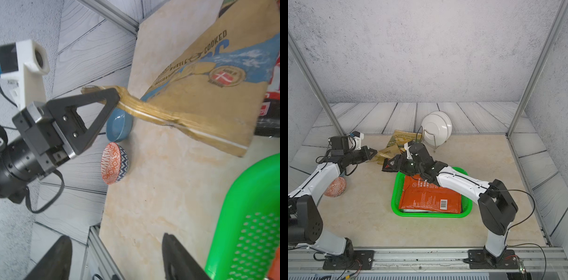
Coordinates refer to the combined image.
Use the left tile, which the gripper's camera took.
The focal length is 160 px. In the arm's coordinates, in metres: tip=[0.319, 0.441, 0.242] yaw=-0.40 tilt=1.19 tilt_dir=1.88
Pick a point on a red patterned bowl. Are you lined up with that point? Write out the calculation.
Red patterned bowl: at (114, 163)
Going straight down, the gripper lands at: (228, 226)
Error right in the image ≈ -0.308 m
Error up in the image ≈ 0.124 m
Image right, in the arm's axes = (cos(yaw), sin(yaw)) = (cos(-0.40), sin(-0.40)) = (0.921, -0.389)
Image up, in the arm's axes = (-sin(yaw), cos(yaw)) = (0.389, 0.921)
Move = error right * image right + error up * image up = -0.308 * (0.921, -0.389) + 0.124 * (0.389, 0.921) = (-0.235, 0.234) m
Target = tip + move = (0.319, 0.441) + (-0.235, 0.234) = (0.084, 0.675) m
Length of the move = sqrt((-0.235)^2 + 0.234^2) = 0.332 m
Lined up (within 0.02 m)? 0.332 >= 0.02, so no
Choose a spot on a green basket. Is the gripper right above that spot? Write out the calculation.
Green basket: at (262, 182)
Going straight down, the gripper lands at: (228, 226)
Error right in the image ≈ 0.035 m
Error up in the image ≈ 0.035 m
Image right, in the arm's axes = (cos(yaw), sin(yaw)) = (cos(-0.40), sin(-0.40)) = (0.921, -0.389)
Image up, in the arm's axes = (-sin(yaw), cos(yaw)) = (0.389, 0.921)
Move = error right * image right + error up * image up = 0.035 * (0.921, -0.389) + 0.035 * (0.389, 0.921) = (0.046, 0.019) m
Target = tip + move = (0.319, 0.441) + (0.046, 0.019) = (0.365, 0.460) m
Length of the move = sqrt(0.046^2 + 0.019^2) = 0.050 m
Lined up (within 0.02 m)? 0.050 >= 0.02, so no
